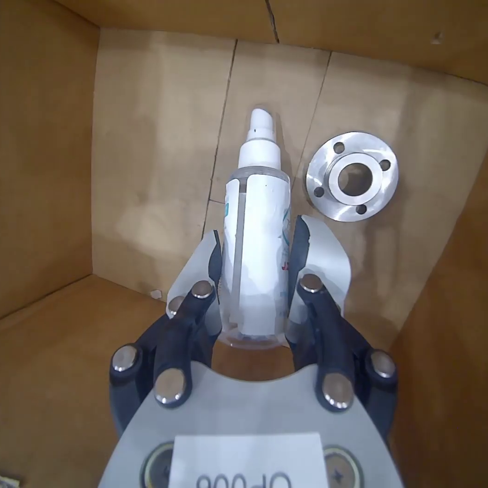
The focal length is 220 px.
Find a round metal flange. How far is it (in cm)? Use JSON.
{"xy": [356, 200], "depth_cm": 13.9}
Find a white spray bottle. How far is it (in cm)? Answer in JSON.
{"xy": [254, 282], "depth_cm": 10.7}
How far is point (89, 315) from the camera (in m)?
0.186
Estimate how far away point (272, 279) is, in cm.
10.8
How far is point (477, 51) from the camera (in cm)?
8.8
